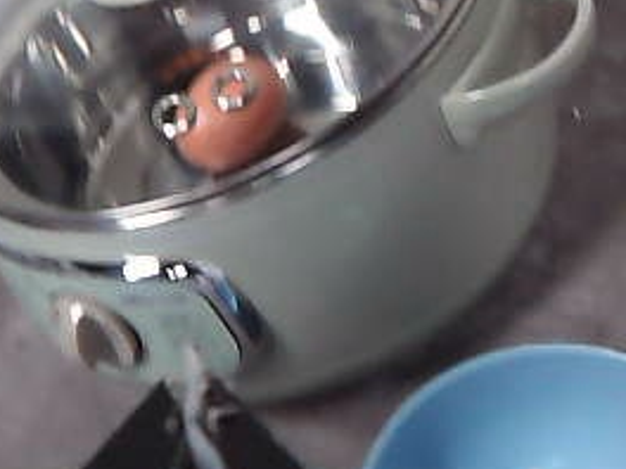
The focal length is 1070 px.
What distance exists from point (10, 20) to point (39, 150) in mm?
65

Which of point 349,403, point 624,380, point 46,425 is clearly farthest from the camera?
point 46,425

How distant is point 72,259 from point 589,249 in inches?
8.50

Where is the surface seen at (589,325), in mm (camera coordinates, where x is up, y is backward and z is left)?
(-35, -435, -107)

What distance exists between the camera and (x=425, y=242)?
15.16 inches

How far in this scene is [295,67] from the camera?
517 millimetres

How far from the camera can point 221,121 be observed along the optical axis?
1.514 feet

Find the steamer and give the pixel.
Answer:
(269, 140)

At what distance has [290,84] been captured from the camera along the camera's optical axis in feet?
1.70

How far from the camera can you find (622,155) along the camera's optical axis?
482 mm

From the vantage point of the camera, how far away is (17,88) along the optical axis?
460 mm

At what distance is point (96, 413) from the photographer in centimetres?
48.7

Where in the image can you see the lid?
[209, 15]

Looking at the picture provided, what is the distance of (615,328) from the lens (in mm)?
431

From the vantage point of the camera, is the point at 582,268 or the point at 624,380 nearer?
the point at 624,380

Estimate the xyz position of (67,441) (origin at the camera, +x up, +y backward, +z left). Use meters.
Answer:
(-0.095, -0.482, 0.112)

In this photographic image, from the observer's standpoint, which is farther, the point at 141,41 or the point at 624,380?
the point at 141,41

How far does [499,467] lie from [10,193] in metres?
0.20

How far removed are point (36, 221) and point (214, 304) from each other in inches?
2.78

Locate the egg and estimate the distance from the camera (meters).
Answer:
[226,114], 0.461 meters
